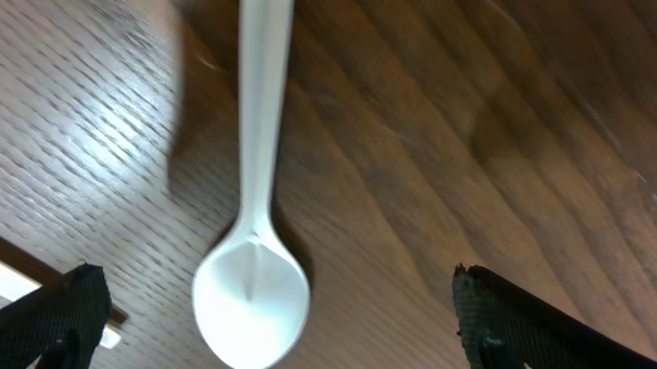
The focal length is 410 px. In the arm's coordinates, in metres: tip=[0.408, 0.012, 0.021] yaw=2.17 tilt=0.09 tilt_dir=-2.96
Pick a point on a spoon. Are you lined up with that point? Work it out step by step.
Spoon: at (250, 281)
Spot straight below the gripper: (270, 218)
Offset right in the image ~ -0.006 m
Offset up in the image ~ -0.024 m
Image right, in the arm's axes = (cos(yaw), sin(yaw)) = (cos(2.17), sin(2.17)) = (-0.564, 0.826)
Image up, in the arm's axes = (-sin(yaw), cos(yaw)) = (-0.826, -0.564)
Move = offset right * image right + offset up * image up = -0.006 * (-0.564, 0.826) + (-0.024) * (-0.826, -0.564) = (0.023, 0.009) m
Target = tip + move = (0.408, 0.012) + (0.023, 0.009) = (0.431, 0.021) m
Distance to move = sqrt(0.023**2 + 0.009**2) = 0.025 m
Lined up (within 0.02 m)? 0.025 >= 0.02, so no
